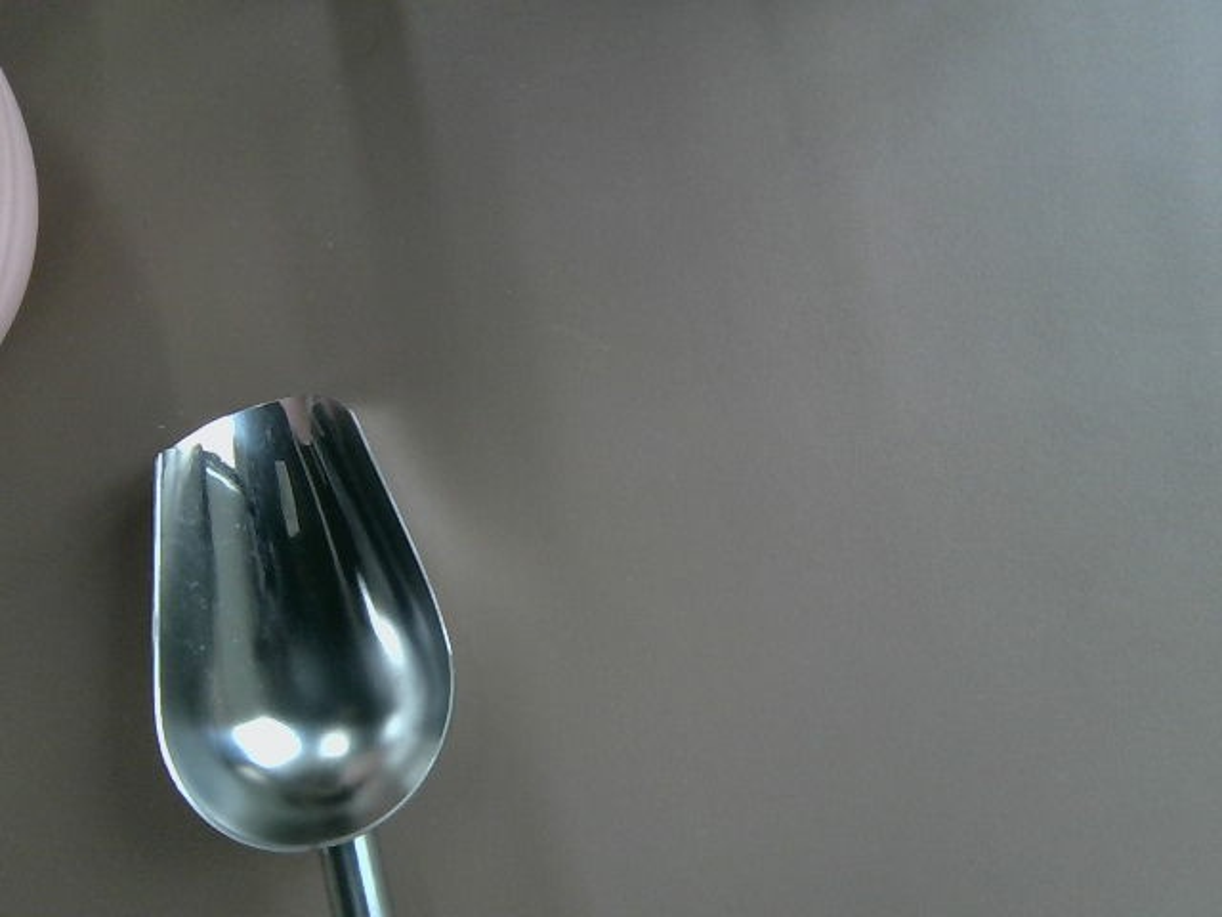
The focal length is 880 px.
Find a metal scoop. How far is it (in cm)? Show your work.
Location: (302, 677)
Edges: (302, 398), (302, 849)
Size in the image = 849 - 398 = 451 px
Physical size ≈ 14.8 cm
Depth = focal length × physical size / size in the image = 880 × 14.8 / 451 = 28.9 cm
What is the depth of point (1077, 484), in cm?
31.5
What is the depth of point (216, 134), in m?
0.316
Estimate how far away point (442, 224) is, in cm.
31.6
